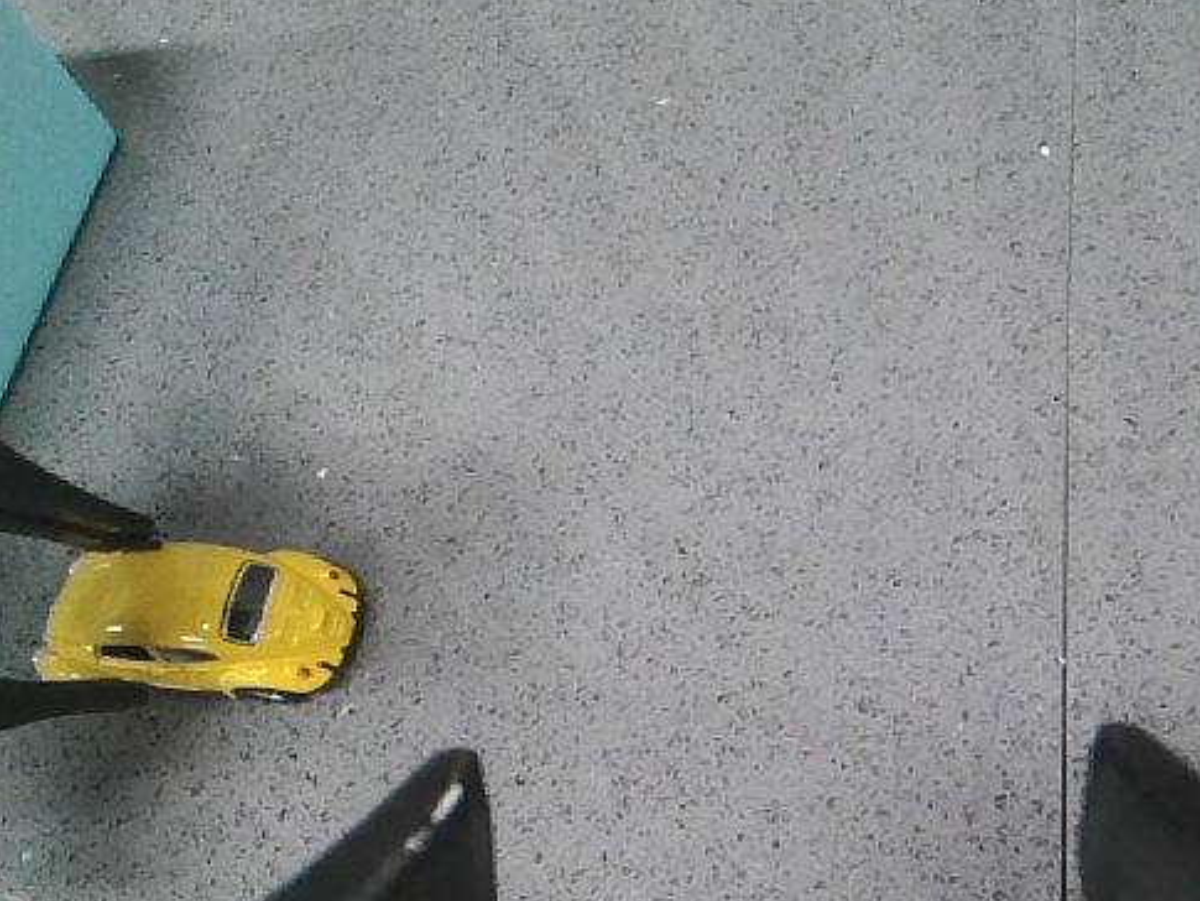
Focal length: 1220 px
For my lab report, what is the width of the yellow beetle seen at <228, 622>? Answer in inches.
About 1.7 inches.
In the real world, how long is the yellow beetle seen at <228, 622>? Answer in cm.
About 9.1 centimetres.
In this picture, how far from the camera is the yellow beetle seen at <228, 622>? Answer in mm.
About 368 millimetres.
